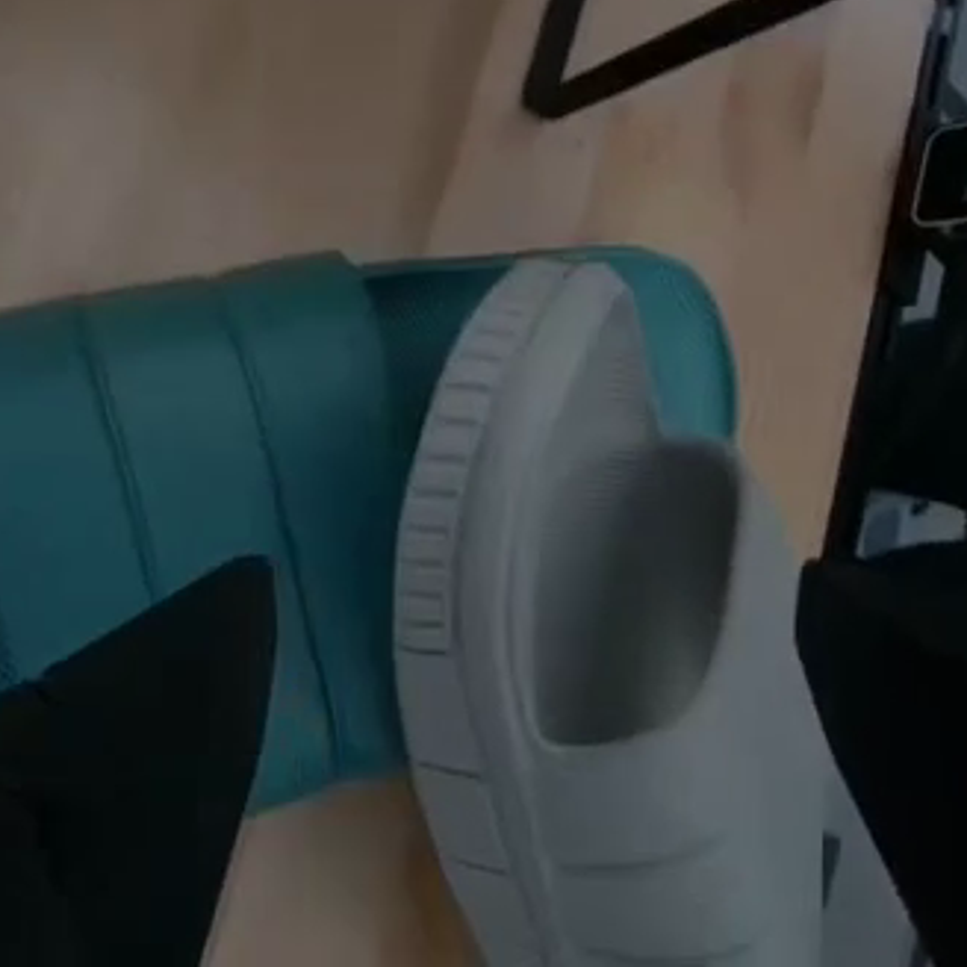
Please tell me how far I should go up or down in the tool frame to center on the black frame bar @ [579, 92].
You'd move 5.7 cm up.
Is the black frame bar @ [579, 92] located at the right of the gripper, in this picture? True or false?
true
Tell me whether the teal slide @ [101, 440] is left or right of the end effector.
I'd say left.
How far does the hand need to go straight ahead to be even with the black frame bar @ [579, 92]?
Around 17.7 cm to go.
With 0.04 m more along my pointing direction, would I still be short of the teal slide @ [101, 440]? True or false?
true
